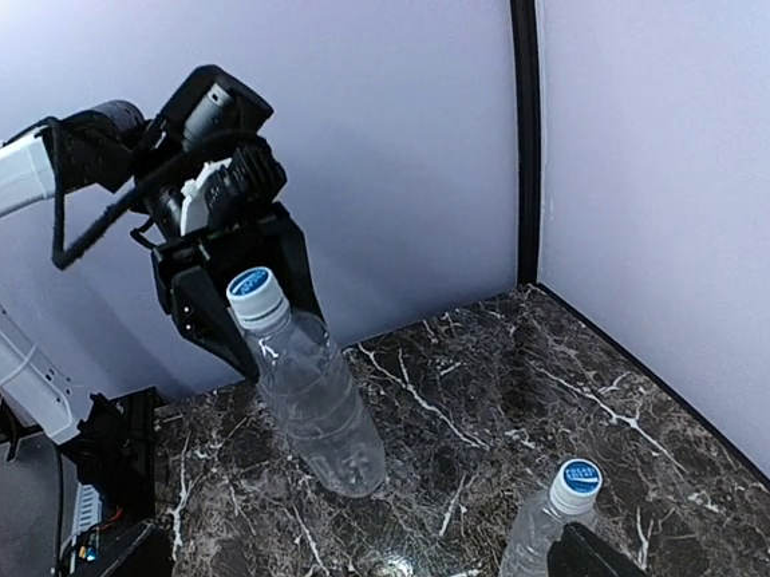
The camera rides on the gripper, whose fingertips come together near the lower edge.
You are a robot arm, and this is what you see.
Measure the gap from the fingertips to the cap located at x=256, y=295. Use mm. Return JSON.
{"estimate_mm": 176}
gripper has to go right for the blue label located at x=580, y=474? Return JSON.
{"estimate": true}
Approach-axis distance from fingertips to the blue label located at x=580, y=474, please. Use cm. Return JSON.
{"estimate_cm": 12.7}
